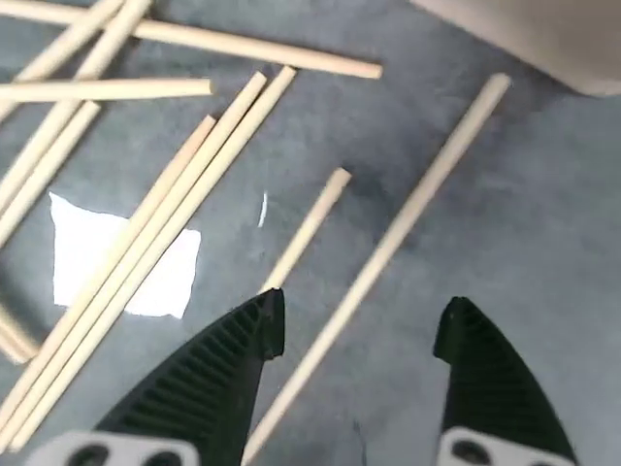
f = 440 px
Range to the surface at column 430, row 23, in centimeters? A rough figure will do. Reply in plain English. The surface at column 430, row 23 has a depth from the camera of 15 cm.
Report the depth value at the surface at column 543, row 237. In centimeters, please. A rough figure will do. Reply in plain English. As far as I can tell, the surface at column 543, row 237 is 17 cm from the camera.
Along the viewing direction, how far away is the surface at column 298, row 290, in centimeters? A rough figure will do. Reply in plain English. The camera sees the surface at column 298, row 290 at a depth of 17 cm.
how far between the surface at column 430, row 23 and the surface at column 298, row 290
In centimeters, please. A rough figure will do. Reply in plain English. A string stretched from the surface at column 430, row 23 to the surface at column 298, row 290 would measure 11 cm.
Find the distance between the surface at column 276, row 68 and the surface at column 214, row 282. In centimeters, please. A rough figure will do. Reply in plain English. From the surface at column 276, row 68 to the surface at column 214, row 282 it is 8 cm.
How far away from the viewer does the surface at column 214, row 282 sit, in centimeters? A rough figure will do. Reply in plain English. The estimated depth of the surface at column 214, row 282 from the camera is 17 cm.
Report the depth value at the surface at column 492, row 118. In centimeters, please. A rough figure will do. Reply in plain English. The camera's distance to the surface at column 492, row 118 comes out to 16 cm.
Which one is more distant from the lens: the surface at column 560, row 387 or the surface at column 276, row 68? Reply in plain English. Of the surface at column 560, row 387 and the surface at column 276, row 68, the camera is farther from the surface at column 560, row 387.
